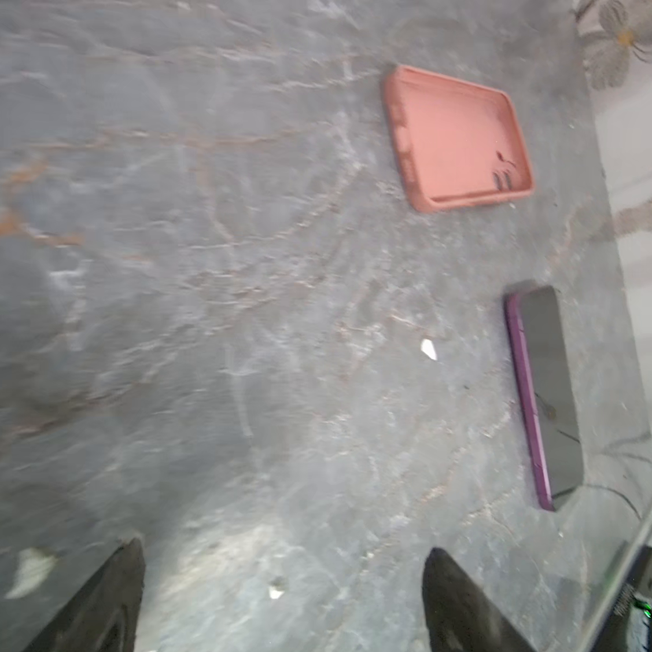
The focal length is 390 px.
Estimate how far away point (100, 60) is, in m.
0.125
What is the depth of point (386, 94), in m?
0.212
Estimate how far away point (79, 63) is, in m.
0.121
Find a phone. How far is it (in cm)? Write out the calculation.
Position in the image: (534, 324)
Edges: (529, 289), (564, 504)
Apparent span = √((564 - 529)² + (504 - 289)²) = 218 px
Real span ≈ 14.6 cm
Depth = focal length × real span / apparent span = 390 × 14.6 / 218 = 26.1 cm
